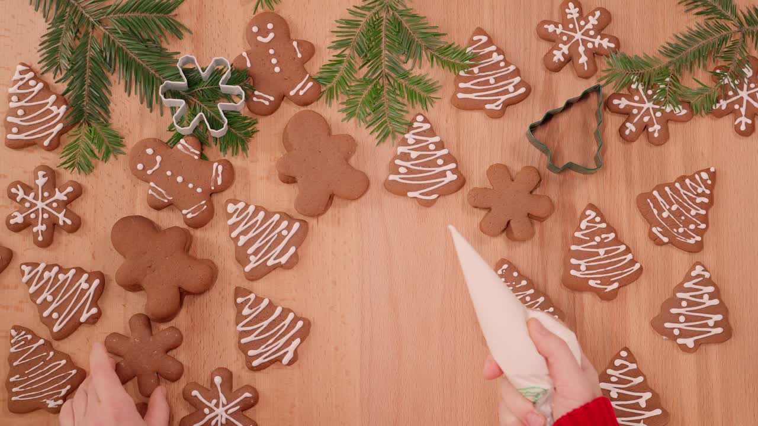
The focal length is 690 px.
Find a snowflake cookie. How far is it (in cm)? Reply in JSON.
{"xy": [646, 115], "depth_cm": 62.6}
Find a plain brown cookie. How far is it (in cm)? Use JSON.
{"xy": [159, 265], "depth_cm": 58.2}
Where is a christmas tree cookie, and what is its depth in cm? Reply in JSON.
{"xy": [598, 258], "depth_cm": 60.7}
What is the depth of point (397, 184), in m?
0.608
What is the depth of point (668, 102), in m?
0.623
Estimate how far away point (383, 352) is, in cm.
60.0
